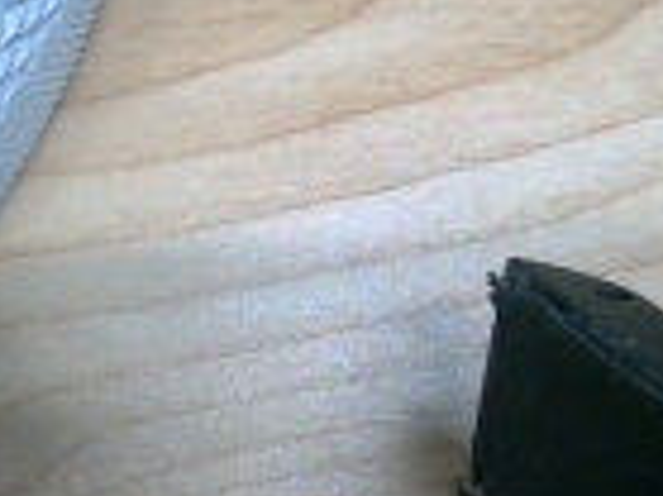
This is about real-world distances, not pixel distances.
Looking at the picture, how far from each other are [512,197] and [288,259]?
0.029 m

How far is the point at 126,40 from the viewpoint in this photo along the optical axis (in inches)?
5.27

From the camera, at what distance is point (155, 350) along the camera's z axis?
11.2 cm

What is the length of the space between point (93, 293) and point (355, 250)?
3.1 centimetres

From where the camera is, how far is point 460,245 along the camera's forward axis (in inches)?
4.97

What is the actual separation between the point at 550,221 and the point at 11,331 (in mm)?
64

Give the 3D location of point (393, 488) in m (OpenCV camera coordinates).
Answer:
(0.006, 0.025, 0.109)

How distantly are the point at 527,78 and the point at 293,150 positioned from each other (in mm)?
33

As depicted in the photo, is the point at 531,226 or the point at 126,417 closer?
the point at 126,417

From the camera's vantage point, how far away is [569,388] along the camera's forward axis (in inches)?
3.26

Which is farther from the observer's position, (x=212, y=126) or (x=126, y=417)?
(x=212, y=126)

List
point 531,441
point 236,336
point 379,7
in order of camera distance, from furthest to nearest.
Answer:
point 379,7
point 236,336
point 531,441

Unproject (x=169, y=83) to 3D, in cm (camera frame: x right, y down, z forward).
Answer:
(-2.1, -2.1, 13.1)

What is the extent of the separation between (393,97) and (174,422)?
0.052 meters

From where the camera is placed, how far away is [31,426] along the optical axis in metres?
0.104

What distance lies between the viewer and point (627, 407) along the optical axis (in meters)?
0.077

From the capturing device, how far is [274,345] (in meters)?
0.115

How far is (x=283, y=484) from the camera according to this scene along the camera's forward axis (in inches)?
4.21

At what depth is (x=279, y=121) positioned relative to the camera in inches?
5.17

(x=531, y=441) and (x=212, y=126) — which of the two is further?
(x=212, y=126)

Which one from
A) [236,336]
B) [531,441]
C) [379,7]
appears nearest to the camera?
[531,441]

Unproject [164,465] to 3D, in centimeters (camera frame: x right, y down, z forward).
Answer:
(-1.7, 2.2, 10.5)

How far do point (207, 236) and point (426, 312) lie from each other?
26 mm
